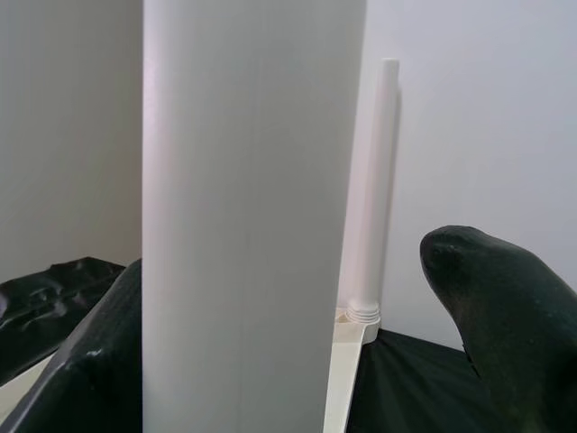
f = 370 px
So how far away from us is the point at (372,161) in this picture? It's 21.0 in away.
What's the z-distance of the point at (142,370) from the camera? The point at (142,370) sits about 2.4 in away.
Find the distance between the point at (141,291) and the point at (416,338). Roughly 22.4 in.
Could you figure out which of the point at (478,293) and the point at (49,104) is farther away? The point at (49,104).
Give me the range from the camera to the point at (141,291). The point at (141,291) sits about 2.7 in away.
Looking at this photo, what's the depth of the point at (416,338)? The camera is 22.0 in from the point at (416,338).
